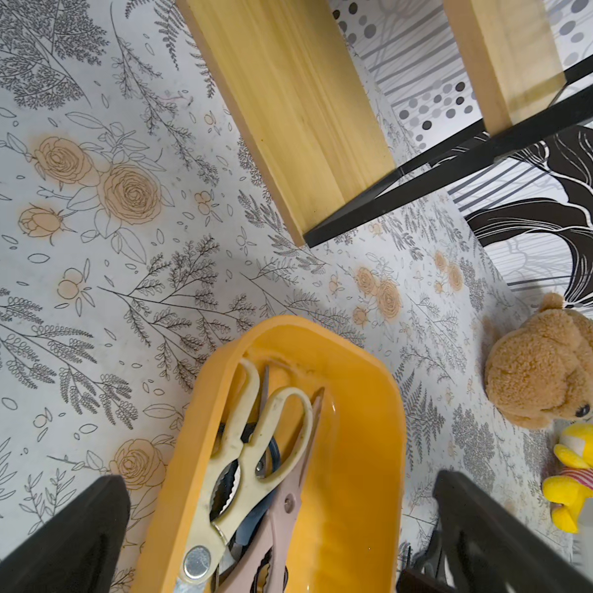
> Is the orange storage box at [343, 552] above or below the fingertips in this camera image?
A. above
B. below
B. below
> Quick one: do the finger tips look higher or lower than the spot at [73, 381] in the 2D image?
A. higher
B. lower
B. lower
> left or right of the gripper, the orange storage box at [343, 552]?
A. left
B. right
B. right
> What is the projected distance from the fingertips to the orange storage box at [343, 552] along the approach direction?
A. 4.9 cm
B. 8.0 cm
B. 8.0 cm
